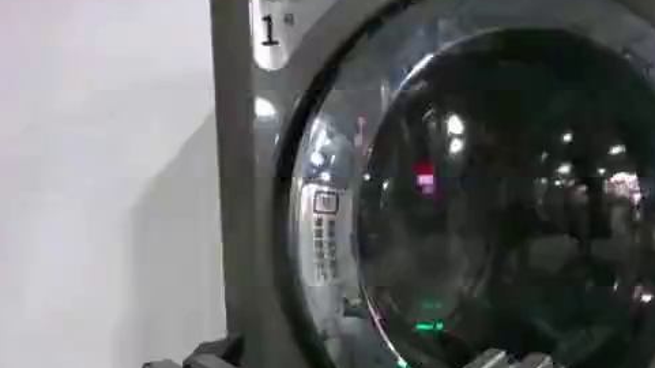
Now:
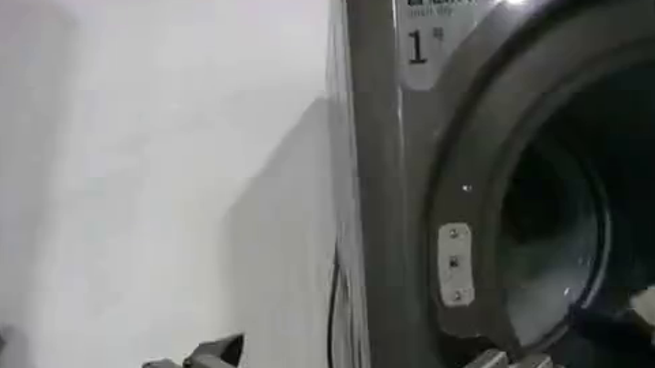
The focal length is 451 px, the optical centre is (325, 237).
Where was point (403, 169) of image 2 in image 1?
[257, 143]
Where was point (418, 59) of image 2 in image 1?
[270, 41]
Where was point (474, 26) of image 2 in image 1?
[322, 13]
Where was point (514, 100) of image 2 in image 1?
[360, 84]
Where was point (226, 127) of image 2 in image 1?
[136, 116]
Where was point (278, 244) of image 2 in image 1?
[188, 235]
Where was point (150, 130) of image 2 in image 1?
[54, 116]
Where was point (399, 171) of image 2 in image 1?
[253, 145]
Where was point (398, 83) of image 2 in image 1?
[252, 64]
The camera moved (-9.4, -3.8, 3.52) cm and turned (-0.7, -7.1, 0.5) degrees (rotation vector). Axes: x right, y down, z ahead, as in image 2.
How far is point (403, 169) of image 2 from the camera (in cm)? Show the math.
Same point in image 1: (257, 143)
Lens distortion: small
Corrected for the turn = (257, 143) rotated by (0.7, 7.1, -0.5) degrees = (312, 139)
Shift in x = 312 - 403 = -91 px
Pixels from centre = 312 - 325 = -13 px
Depth = (focal length · move right - pixels from centre · move ahead) / shift = (451 · (-9.4) - (-13) · 3.52) / (-91) = (-4239.4 - (-45.76)) / (-91) = -4193.64 / (-91) = 46.1 cm
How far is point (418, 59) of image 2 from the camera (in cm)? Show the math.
Same point in image 1: (270, 41)
Lens distortion: small
Corrected for the turn = (270, 41) rotated by (0.7, 7.1, -0.5) degrees = (324, 36)
Shift in x = 324 - 418 = -94 px
Pixels from centre = 324 - 325 = -1 px
Depth = (focal length · move right - pixels from centre · move ahead) / shift = (451 · (-9.4) - (-1) · 3.52) / (-94) = (-4239.4 - (-3.52)) / (-94) = -4235.88 / (-94) = 45.1 cm
